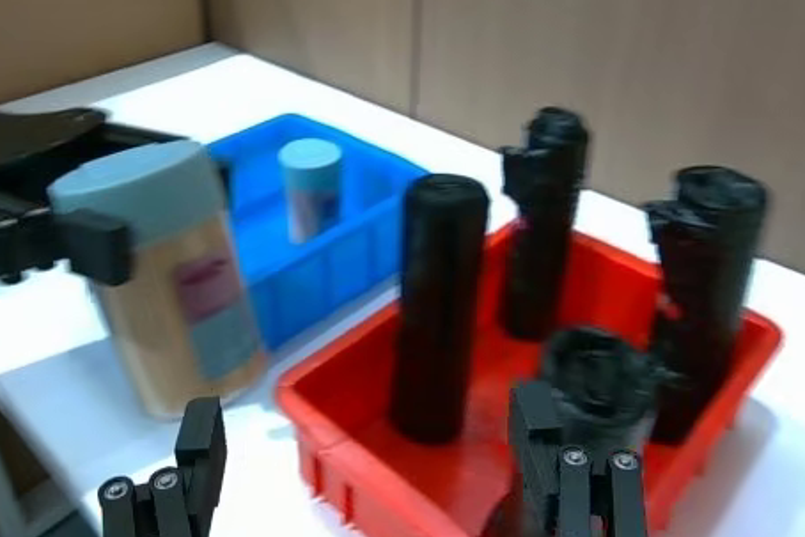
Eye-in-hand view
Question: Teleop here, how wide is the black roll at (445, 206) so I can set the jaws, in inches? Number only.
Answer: 1.5

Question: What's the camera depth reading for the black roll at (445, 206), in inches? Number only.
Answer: 13.1

